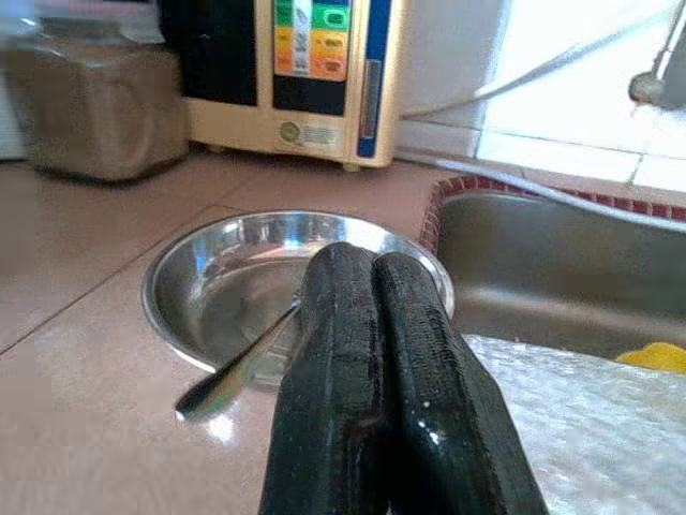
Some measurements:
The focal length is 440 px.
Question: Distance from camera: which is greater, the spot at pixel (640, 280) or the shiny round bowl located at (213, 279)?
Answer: the spot at pixel (640, 280)

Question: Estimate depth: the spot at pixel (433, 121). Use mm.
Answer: approximately 566 millimetres

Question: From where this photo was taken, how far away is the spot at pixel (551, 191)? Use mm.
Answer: approximately 487 millimetres

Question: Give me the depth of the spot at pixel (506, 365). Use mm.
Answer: approximately 199 millimetres

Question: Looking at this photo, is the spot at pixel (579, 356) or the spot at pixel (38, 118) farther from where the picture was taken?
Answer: the spot at pixel (38, 118)

